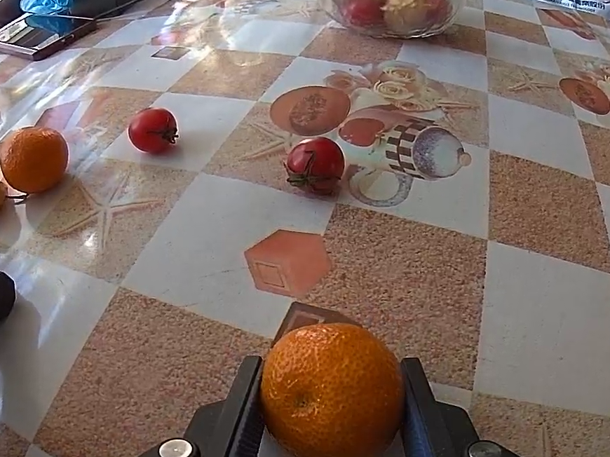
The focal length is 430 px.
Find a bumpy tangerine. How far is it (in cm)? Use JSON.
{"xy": [331, 396], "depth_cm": 9.5}
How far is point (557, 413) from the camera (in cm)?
12.2
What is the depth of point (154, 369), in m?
0.129
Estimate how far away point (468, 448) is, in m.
0.076
